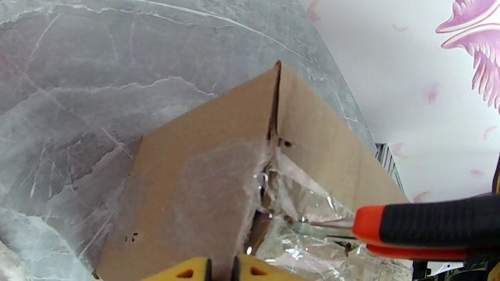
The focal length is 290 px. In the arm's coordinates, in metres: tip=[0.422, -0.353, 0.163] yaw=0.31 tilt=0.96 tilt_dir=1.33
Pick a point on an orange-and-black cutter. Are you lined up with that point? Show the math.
Orange-and-black cutter: at (426, 228)
Going straight down, the gripper lands at: (164, 247)
Error right in the image ≈ 0.024 m
Error up in the image ≈ 0.009 m
Image right, in the arm's axes = (cos(yaw), sin(yaw)) = (cos(0.31), sin(0.31)) = (0.952, 0.305)
Image up, in the arm's axes = (-sin(yaw), cos(yaw)) = (-0.305, 0.952)
Move = error right × image right + error up × image up = 0.024 × (0.952, 0.305) + 0.009 × (-0.305, 0.952) = (0.020, 0.016) m
New position = tip + move = (0.422, -0.353) + (0.020, 0.016) = (0.442, -0.337) m
Length of the move = √(0.020² + 0.016²) = 0.026 m
Lined up (within 0.02 m)? 0.026 ≥ 0.02, so no
